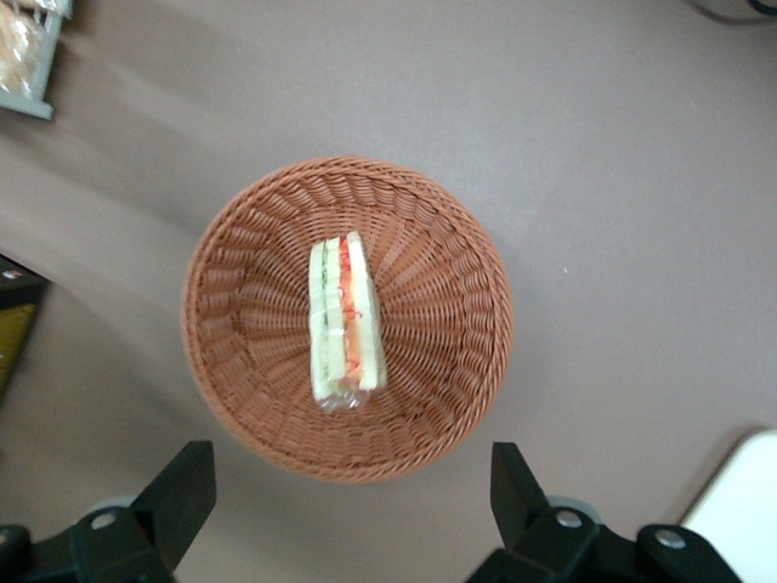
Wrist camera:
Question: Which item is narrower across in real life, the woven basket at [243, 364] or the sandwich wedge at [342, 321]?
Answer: The sandwich wedge.

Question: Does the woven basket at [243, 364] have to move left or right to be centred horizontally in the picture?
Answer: Right.

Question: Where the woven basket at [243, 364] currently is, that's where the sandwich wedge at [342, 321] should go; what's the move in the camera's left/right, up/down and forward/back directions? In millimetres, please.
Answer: 107 mm left; 48 mm down; 91 mm forward.

